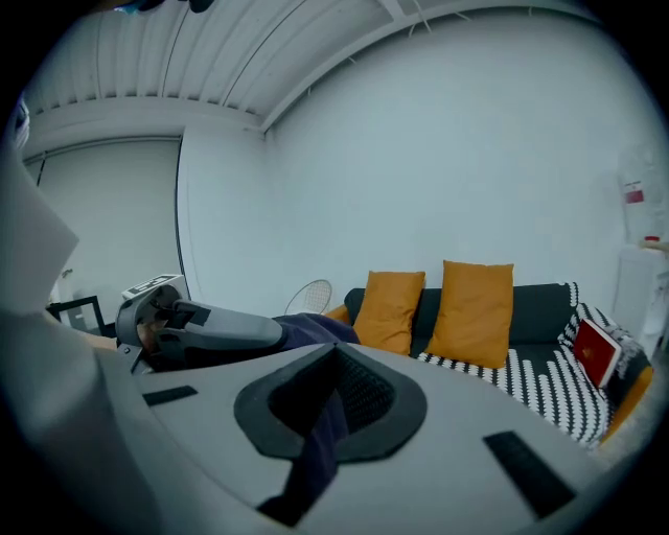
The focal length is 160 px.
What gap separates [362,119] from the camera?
0.961 meters

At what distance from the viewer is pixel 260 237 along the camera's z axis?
161.4cm

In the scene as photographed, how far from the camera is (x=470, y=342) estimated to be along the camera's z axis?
55.6 centimetres

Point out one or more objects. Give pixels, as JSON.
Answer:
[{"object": "bag", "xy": [319, 440]}]

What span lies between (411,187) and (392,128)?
1.548 feet

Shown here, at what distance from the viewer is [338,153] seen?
3.746 ft

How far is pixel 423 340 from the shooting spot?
0.833 meters

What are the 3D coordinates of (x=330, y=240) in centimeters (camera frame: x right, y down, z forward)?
(-4.7, -21.9, 133.5)

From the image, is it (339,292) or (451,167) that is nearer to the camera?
(451,167)

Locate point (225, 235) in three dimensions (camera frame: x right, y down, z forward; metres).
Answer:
(-1.080, -0.300, 1.340)

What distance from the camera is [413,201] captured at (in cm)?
89.7

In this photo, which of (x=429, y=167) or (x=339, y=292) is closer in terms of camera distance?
(x=429, y=167)

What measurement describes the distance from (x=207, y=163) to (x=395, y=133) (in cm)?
174.1

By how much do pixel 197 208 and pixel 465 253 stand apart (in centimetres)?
212.5

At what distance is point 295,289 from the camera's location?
1.722 meters

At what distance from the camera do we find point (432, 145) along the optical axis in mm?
744

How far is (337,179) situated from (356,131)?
1.385 ft

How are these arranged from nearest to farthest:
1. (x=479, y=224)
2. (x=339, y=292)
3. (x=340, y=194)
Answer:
1. (x=479, y=224)
2. (x=340, y=194)
3. (x=339, y=292)
